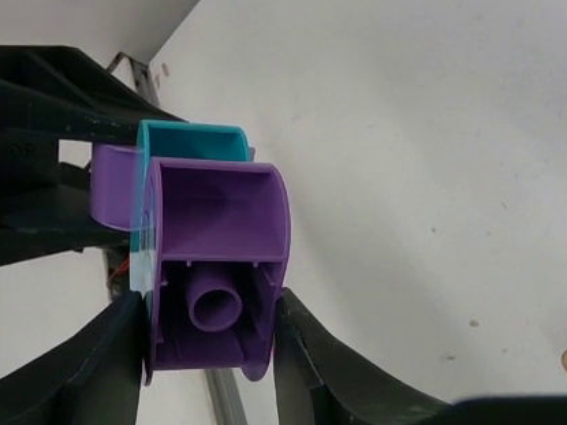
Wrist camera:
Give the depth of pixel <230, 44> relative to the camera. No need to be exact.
about 610 mm
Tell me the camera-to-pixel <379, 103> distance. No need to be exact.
about 448 mm
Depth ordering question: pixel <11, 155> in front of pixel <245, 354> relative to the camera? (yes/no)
no
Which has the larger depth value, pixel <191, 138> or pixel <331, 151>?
pixel <331, 151>
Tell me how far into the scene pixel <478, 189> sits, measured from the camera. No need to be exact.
about 374 mm
